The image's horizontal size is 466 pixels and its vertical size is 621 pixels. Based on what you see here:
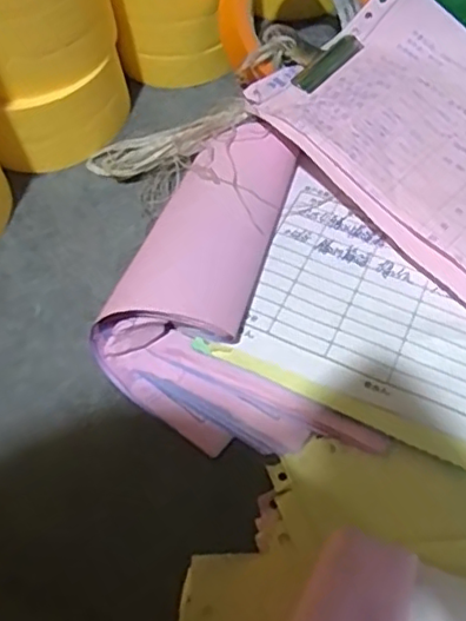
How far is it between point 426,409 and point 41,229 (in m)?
0.220

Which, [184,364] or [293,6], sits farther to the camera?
[293,6]

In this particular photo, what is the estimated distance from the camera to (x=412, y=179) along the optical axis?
1.098 feet

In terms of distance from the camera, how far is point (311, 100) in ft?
1.166

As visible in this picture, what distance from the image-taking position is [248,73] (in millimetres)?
369

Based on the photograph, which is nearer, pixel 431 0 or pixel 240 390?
pixel 240 390

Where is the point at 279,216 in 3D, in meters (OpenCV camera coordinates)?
(0.024, -0.049, 0.350)

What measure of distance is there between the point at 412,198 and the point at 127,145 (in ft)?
0.548

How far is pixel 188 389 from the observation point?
316 mm

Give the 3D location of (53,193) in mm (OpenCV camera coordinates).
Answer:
(-100, -66, 390)

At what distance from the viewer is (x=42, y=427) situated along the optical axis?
12.44 inches

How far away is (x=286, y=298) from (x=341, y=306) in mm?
27

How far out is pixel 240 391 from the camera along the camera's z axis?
0.311 metres

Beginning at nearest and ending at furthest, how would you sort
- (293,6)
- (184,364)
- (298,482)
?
(298,482), (184,364), (293,6)

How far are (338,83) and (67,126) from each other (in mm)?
152

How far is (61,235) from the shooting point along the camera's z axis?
374 millimetres

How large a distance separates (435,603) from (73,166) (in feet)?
0.941

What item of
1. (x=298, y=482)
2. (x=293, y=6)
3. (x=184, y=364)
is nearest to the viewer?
(x=298, y=482)

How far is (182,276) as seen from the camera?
30.8 centimetres

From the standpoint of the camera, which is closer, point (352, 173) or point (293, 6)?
point (352, 173)

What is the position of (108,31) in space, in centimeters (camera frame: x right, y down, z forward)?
(-6.8, -15.3, 36.7)

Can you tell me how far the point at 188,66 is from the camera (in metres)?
0.419

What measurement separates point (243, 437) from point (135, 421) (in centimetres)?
4.8
